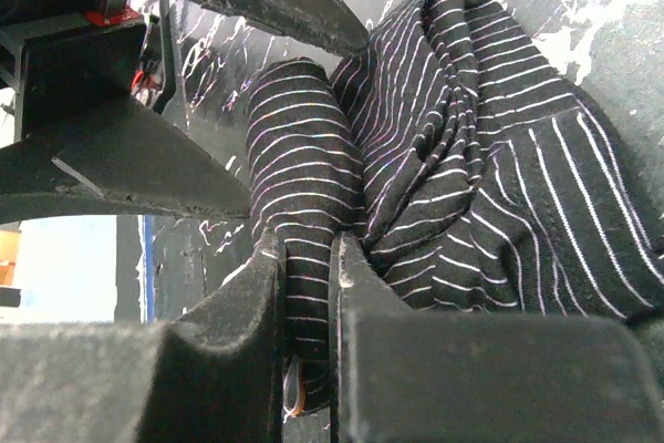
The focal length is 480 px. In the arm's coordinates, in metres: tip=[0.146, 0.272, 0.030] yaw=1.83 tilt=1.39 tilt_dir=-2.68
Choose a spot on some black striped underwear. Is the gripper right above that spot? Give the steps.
Black striped underwear: at (445, 152)
Going straight down, the gripper lands at: (315, 239)
Error right in the picture ≈ 0.050 m
Error up in the picture ≈ 0.010 m
Picture right, in the arm's axes = (cos(yaw), sin(yaw)) = (cos(1.83), sin(1.83)) = (-0.256, 0.967)
Picture up, in the arm's axes = (-sin(yaw), cos(yaw)) = (-0.967, -0.256)
Move = error right · picture right + error up · picture up = 0.050 · (-0.256, 0.967) + 0.010 · (-0.967, -0.256) = (-0.022, 0.046) m
Target = tip + move = (0.146, 0.272) + (-0.022, 0.046) = (0.124, 0.318) m
Length of the move = √((-0.022)² + 0.046²) = 0.051 m
Lined up (within 0.02 m)? 0.051 ≥ 0.02, so no
